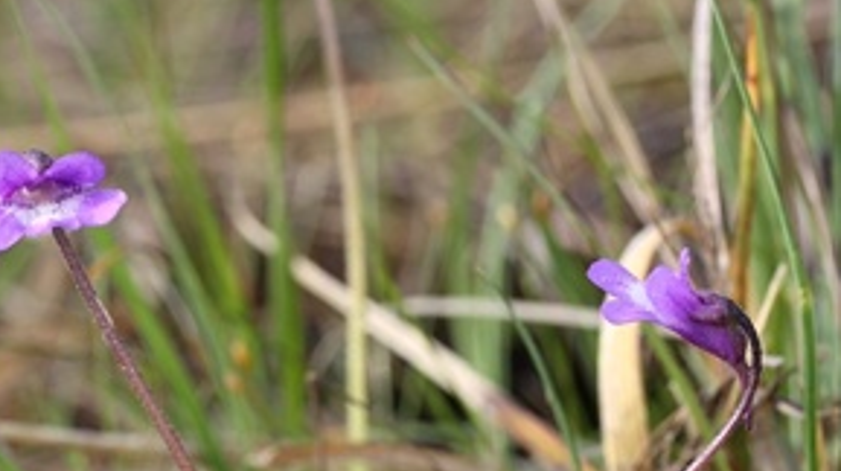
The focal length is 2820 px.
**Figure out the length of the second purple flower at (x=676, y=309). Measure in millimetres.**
19 mm

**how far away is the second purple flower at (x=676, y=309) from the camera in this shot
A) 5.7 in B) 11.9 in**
B

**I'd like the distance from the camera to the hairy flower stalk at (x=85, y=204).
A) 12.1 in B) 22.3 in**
A

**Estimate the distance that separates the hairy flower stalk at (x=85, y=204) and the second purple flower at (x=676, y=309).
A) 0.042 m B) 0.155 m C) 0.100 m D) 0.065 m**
D

